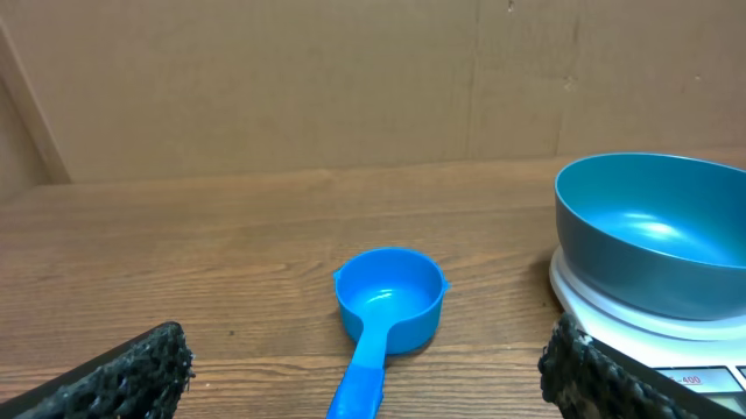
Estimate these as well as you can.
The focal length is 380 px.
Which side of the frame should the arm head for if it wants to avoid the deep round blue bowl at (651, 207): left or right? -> left
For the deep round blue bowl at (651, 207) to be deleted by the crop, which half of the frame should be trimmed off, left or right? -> right
